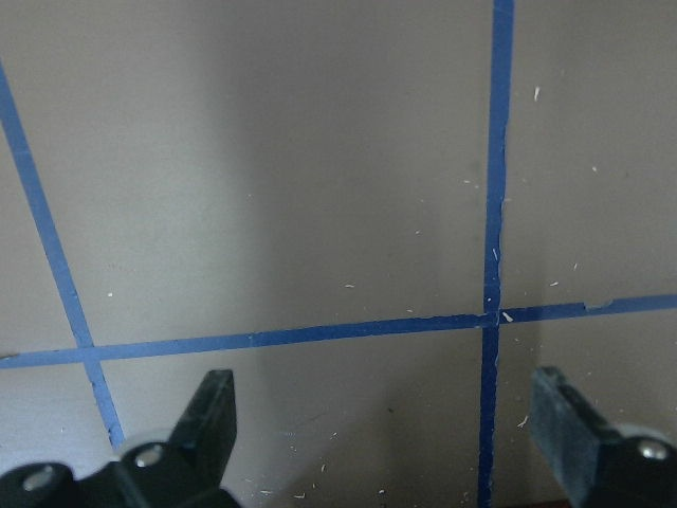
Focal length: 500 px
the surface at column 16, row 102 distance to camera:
239 mm
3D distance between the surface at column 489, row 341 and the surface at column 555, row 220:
81 mm
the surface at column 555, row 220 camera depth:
267 mm
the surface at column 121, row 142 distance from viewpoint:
247 mm
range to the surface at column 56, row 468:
95 mm
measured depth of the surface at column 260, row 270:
275 mm
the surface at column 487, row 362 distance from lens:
301 mm
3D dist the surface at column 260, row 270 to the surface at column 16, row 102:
145 mm
